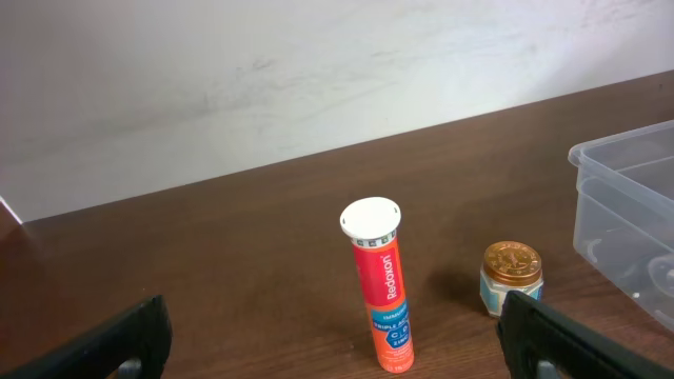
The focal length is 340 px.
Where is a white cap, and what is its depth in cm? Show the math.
Pixel: (371, 217)
Opposite edges: (340, 218), (400, 218)
Apparent size = 400 − 340 = 60 px
Physical size ≈ 3.2 cm
Distance = focal length × physical size / apparent size = 340 × 3.2 / 60 = 18.1 cm
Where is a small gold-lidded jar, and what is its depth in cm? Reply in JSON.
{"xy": [511, 272], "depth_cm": 24.0}
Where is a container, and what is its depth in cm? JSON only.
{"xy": [623, 235], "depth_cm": 25.4}
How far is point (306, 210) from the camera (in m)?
0.47
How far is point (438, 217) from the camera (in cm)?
39.6
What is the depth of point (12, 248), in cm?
55.0
